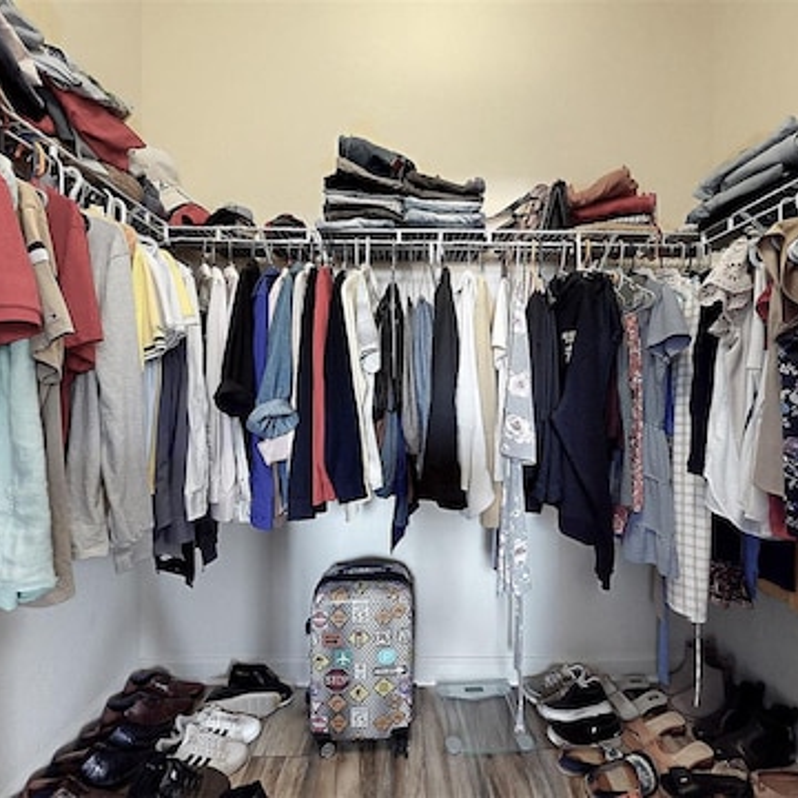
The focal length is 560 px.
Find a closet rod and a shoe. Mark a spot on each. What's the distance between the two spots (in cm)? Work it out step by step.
Closet rod: pixel (437, 240), depth ~ 160.5 cm
Shoe: pixel (142, 708), depth ~ 162.7 cm
Gap in the image plane ~ 160.9 cm
Depth gap = 162.7 - 160.5 = 2.2 cm
Distance = sqrt(gap in the image plane**2 + depth gap**2) = sqrt(160.9**2 + 2.2**2) = 160.9 cm
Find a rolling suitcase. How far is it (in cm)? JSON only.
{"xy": [362, 655], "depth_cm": 159.7}
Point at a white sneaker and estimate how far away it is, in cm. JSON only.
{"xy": [222, 723], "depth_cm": 159.6}
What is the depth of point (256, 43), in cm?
188.3
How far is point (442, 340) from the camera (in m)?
1.437
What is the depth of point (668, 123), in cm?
193.4
